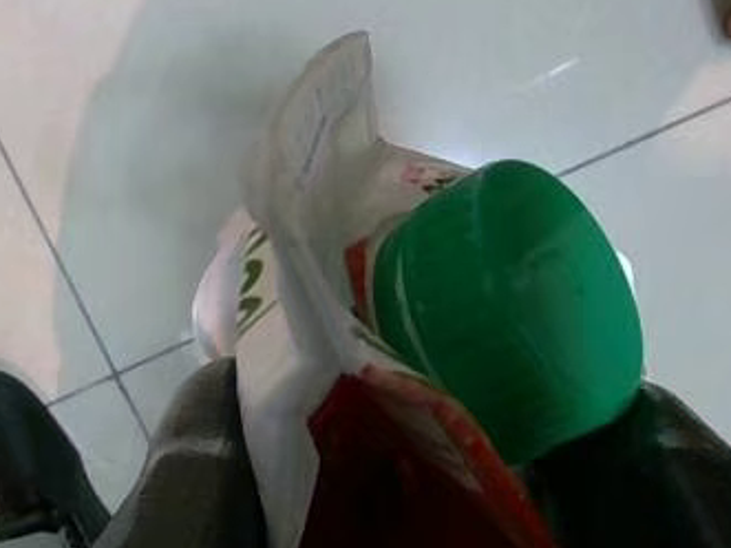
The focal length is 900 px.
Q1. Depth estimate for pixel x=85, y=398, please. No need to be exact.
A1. 25 inches

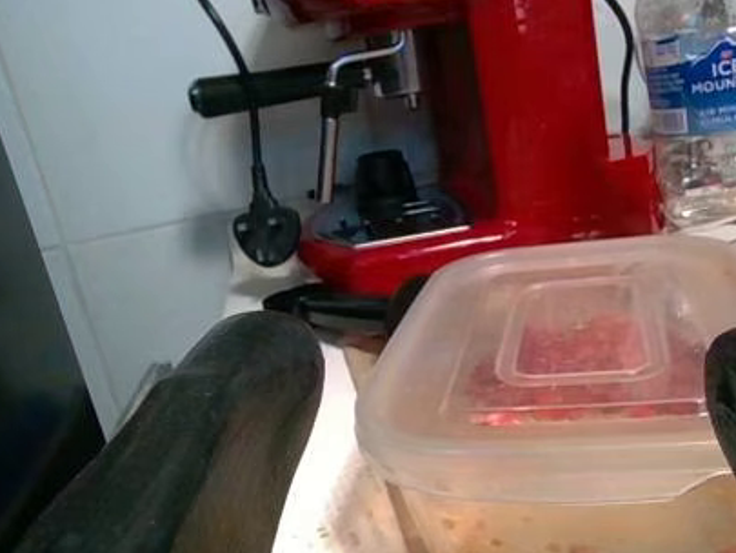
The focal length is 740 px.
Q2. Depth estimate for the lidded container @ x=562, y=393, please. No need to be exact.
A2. 9 inches

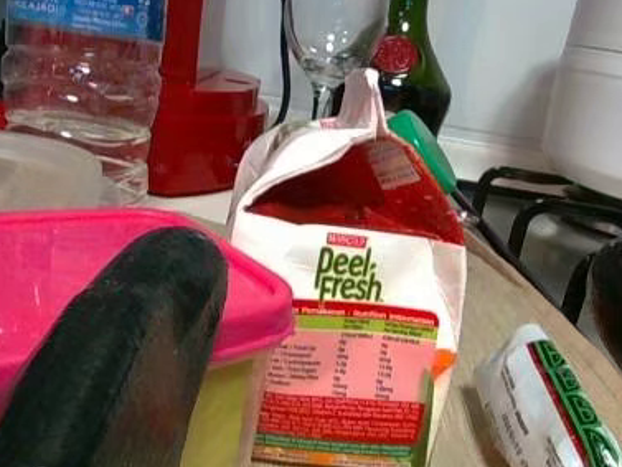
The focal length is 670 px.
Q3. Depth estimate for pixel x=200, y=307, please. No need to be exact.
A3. 3 inches

